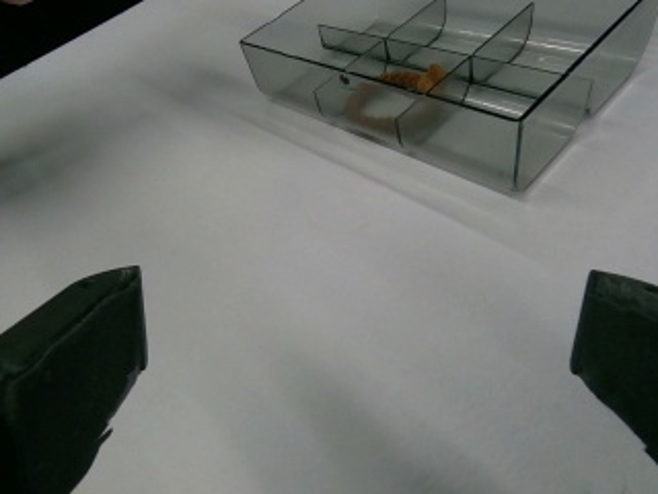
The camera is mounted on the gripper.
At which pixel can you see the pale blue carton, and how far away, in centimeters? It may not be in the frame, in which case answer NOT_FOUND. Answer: NOT_FOUND
the surface at (258, 231) or the box at pixel (494, 132) nearer to camera
It may not be in the frame, in which case answer NOT_FOUND. Answer: box at pixel (494, 132)
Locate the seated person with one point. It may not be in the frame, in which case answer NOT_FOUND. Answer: NOT_FOUND
